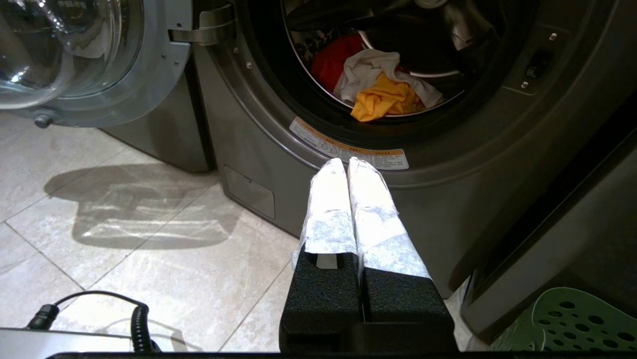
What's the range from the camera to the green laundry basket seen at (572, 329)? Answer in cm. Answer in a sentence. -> Its depth is about 50.0 cm.
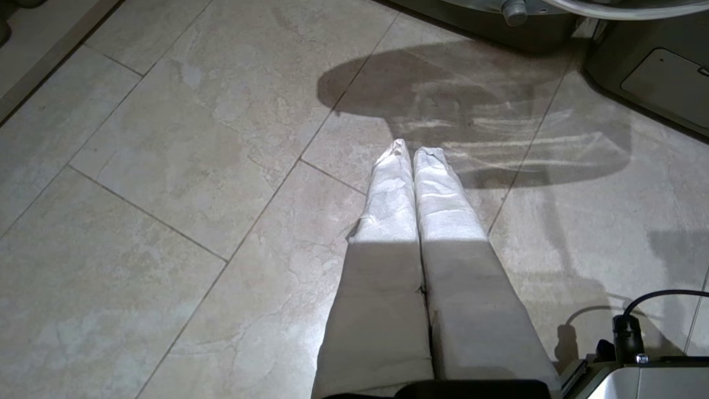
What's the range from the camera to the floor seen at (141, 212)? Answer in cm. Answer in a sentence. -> Its depth is about 72.2 cm.
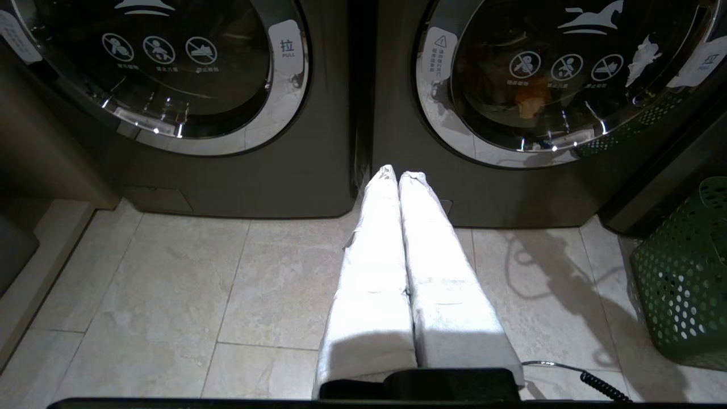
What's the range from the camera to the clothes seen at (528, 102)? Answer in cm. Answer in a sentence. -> Its depth is about 72.6 cm.
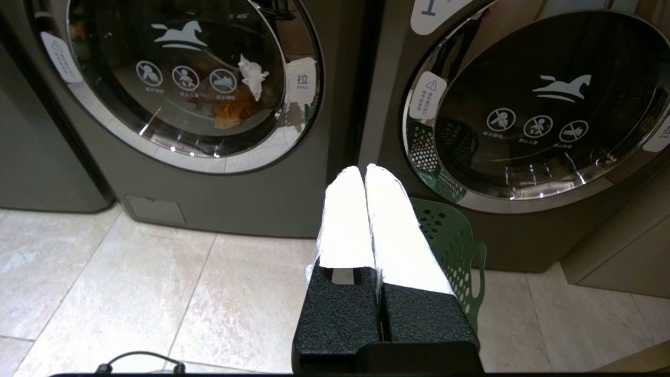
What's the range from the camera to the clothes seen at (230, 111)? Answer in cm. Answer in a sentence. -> Its depth is about 74.8 cm.
